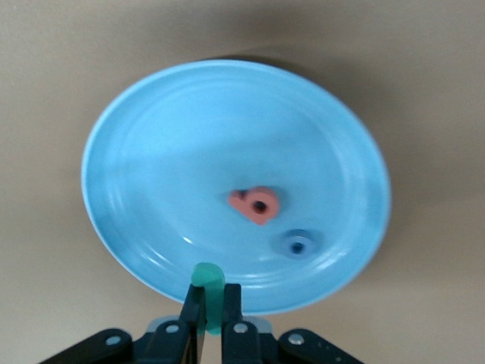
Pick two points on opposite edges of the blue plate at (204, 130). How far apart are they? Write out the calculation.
Physical size ~ 19.1 cm
Edge pixels: (83, 156), (388, 213)
Size in pixels = sqrt((388 - 83)**2 + (213 - 156)**2) = 310 px
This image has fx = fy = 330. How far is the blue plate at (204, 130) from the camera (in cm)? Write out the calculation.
Depth = focal length * physical size / size in pixels = 330 * 19.1 / 310 = 20.3 cm
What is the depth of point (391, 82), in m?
0.19
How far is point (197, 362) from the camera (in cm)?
13.1
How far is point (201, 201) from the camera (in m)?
0.23
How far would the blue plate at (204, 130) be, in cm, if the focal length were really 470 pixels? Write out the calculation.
Depth = focal length * physical size / size in pixels = 470 * 19.1 / 310 = 29.0 cm
